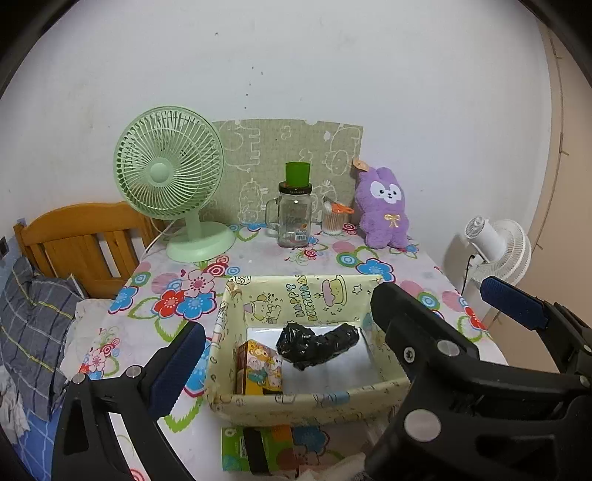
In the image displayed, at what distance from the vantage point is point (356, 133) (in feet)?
1.705

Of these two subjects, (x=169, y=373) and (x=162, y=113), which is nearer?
(x=169, y=373)

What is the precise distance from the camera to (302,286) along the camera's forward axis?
276mm

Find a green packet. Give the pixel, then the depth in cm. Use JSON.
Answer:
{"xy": [255, 450], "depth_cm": 16.0}

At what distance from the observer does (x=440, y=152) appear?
1.824 ft

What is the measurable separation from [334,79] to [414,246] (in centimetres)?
48.6

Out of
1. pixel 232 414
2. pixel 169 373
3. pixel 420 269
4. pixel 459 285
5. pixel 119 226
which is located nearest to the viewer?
pixel 169 373

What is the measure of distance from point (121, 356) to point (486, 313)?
1.726 m

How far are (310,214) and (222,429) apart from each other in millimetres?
429

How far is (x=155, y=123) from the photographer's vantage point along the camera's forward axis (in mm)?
264

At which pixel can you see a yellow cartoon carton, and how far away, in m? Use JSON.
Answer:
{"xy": [259, 366], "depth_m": 0.221}

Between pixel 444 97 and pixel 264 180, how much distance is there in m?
0.612

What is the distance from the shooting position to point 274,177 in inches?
22.29

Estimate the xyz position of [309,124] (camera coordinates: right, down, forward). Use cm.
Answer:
(2.7, -33.6, 49.8)

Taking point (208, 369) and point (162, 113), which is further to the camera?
point (162, 113)

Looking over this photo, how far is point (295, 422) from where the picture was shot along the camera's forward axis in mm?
184

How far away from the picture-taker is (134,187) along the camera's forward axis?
0.317 metres

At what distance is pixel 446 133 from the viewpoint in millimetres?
520

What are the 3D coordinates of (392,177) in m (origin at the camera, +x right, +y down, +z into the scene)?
(0.254, -0.219, 0.552)

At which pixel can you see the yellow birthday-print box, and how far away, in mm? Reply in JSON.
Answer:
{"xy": [296, 402], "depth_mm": 147}
